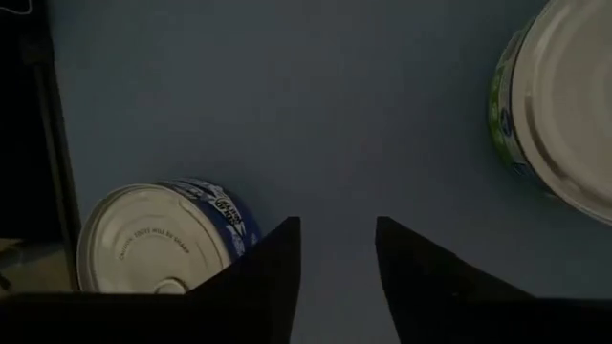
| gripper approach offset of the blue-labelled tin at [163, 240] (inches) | 0.8 |
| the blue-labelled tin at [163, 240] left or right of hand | left |
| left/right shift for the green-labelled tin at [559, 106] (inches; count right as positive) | 2.5 |
